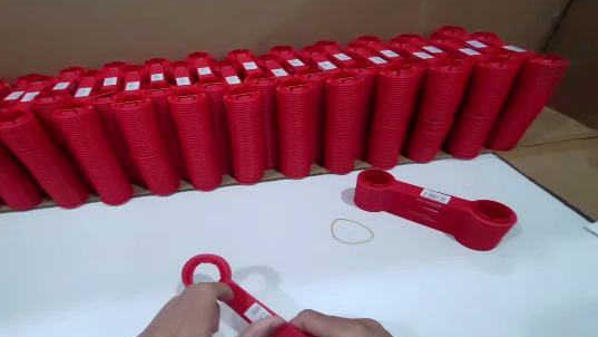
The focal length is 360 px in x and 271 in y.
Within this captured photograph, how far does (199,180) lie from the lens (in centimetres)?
45.6

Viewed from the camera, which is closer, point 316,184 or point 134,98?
point 134,98

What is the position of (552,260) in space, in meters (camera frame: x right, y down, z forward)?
(0.236, 0.112, 0.391)

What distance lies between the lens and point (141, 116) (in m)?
0.36

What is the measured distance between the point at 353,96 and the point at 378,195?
148 mm

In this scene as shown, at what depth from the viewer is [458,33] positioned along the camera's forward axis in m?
0.52

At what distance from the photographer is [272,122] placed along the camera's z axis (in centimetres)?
42.8

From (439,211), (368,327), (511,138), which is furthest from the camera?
(511,138)

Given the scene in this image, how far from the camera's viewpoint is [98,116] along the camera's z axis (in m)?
0.35

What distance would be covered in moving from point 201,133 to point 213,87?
69 mm

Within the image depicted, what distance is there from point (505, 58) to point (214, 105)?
341 millimetres

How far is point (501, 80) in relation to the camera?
17.22 inches

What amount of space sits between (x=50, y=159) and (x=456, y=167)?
20.28 inches

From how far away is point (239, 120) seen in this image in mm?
394

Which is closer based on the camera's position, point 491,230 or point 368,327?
point 368,327

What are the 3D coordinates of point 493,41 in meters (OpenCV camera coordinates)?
(0.258, -0.226, 0.492)

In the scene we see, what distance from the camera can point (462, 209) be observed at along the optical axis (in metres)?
0.38

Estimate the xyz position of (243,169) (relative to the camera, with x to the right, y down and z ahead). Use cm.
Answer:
(-7.3, 0.2, 46.0)

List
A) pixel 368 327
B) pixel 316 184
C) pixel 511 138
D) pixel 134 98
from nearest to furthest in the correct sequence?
1. pixel 368 327
2. pixel 134 98
3. pixel 316 184
4. pixel 511 138

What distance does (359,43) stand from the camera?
49.2 cm

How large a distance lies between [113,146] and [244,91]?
6.73 inches

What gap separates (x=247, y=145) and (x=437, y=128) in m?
0.24
